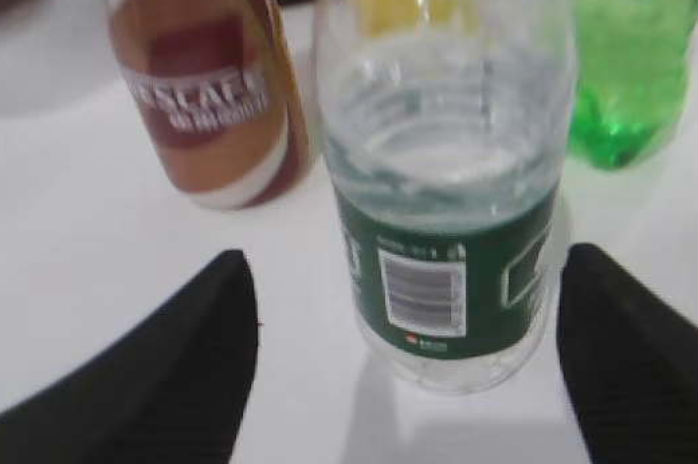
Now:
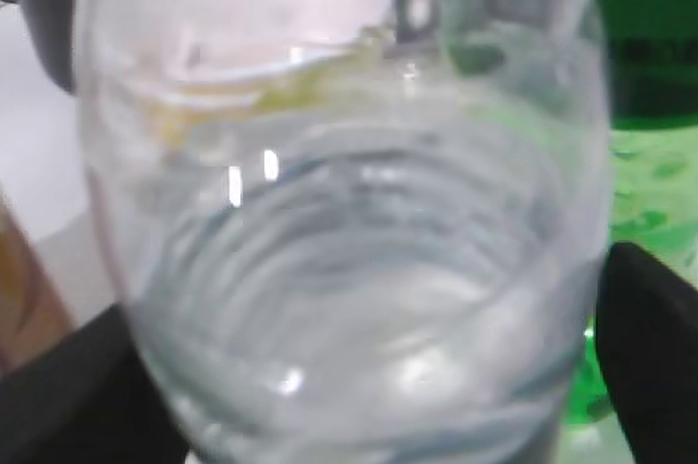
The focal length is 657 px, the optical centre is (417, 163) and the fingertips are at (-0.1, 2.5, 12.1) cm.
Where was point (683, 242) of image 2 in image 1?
[676, 41]
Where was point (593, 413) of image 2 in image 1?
[621, 161]
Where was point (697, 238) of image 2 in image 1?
[685, 37]
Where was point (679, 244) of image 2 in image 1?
[674, 43]
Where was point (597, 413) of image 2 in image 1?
[622, 162]
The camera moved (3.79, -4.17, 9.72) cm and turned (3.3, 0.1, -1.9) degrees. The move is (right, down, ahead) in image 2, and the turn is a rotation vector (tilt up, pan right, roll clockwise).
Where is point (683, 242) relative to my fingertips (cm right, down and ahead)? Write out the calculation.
Same point in image 1: (676, 41)
Lens distortion: small
Corrected for the turn = (676, 41) rotated by (-3.3, -0.1, 1.9) degrees = (676, 88)
Shift in y = 88 - 242 = -154 px
Pixels from centre = 88 - 163 = -75 px
Depth = (focal length * move down - pixels from centre * move ahead) / shift = (657 * (-4.17) - (-75) * 9.72) / (-154) = (-2739.69 - (-729)) / (-154) = -2010.69 / (-154) = 13.1 cm
Right of the camera = (x - centre x) * depth / focal length = (683 - 417) * 13.1 / 657 = 5.3 cm
Down from the camera = (y - centre y) * depth / focal length = (242 - 163) * 13.1 / 657 = 1.6 cm
From the fingertips = (right, down, depth) - fingertips = (5.3, 1.6, 13.1) - (-0.1, 2.5, 12.1) = (5.4, -0.9, 1.0) cm
Is that point where the fingertips would close? no
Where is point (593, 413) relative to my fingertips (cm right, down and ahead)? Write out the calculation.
Same point in image 1: (621, 161)
Lens distortion: small
Corrected for the turn = (621, 161) rotated by (-3.3, -0.1, 1.9) degrees = (619, 206)
Shift in y = 206 - 413 = -207 px
Pixels from centre = 206 - 163 = 43 px
Depth = (focal length * move down - pixels from centre * move ahead) / shift = (657 * (-4.17) - 43 * 9.72) / (-207) = (-2739.69 - 417.96) / (-207) = -3157.65 / (-207) = 15.3 cm
Right of the camera = (x - centre x) * depth / focal length = (593 - 417) * 15.3 / 657 = 4.1 cm
Down from the camera = (y - centre y) * depth / focal length = (413 - 163) * 15.3 / 657 = 5.8 cm
From the fingertips = (right, down, depth) - fingertips = (4.1, 5.8, 15.3) - (-0.1, 2.5, 12.1) = (4.2, 3.3, 3.2) cm
Is that point where the fingertips would close? no
